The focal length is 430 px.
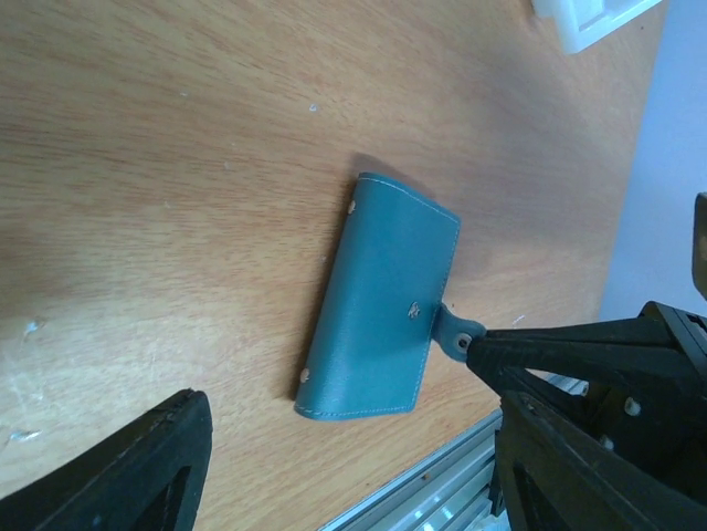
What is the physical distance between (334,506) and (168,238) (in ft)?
0.568

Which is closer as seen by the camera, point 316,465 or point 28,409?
point 28,409

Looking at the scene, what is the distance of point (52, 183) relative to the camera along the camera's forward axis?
106 millimetres

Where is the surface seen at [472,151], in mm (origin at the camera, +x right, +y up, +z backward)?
(74, 68, -263)

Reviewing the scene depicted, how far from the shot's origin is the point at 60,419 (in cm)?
11.8

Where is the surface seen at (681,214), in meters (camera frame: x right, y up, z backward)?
(0.487, 0.071, -0.630)

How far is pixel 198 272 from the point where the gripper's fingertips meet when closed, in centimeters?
7.4

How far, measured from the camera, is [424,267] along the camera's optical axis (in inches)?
8.21

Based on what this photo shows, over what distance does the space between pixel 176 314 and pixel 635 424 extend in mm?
173

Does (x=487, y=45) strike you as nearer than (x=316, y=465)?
No

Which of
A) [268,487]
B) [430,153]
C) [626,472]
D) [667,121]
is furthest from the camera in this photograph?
[667,121]

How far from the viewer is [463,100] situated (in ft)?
0.798

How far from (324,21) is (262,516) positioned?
20.4 cm

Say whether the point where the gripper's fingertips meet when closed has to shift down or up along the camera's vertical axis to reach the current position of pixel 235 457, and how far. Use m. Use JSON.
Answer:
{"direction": "down", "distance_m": 0.043}

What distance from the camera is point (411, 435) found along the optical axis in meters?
0.278

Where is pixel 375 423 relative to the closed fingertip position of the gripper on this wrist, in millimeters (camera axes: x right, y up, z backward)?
(13, -56, -146)

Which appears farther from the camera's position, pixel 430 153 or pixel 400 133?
pixel 430 153

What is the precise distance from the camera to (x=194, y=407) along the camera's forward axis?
8.5 cm

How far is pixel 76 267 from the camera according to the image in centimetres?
11.4

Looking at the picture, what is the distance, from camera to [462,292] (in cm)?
29.1

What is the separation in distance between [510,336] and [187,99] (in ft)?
0.517

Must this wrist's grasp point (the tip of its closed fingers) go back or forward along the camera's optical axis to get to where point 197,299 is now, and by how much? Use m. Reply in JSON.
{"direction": "forward", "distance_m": 0.047}

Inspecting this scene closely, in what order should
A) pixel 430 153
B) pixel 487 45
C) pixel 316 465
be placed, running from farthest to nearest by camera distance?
pixel 487 45 > pixel 430 153 > pixel 316 465

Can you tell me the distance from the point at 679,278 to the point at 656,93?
27.8 centimetres

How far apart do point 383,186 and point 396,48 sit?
0.214 feet

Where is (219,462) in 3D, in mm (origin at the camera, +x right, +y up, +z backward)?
(-50, -76, -163)

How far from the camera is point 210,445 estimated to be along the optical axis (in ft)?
0.312
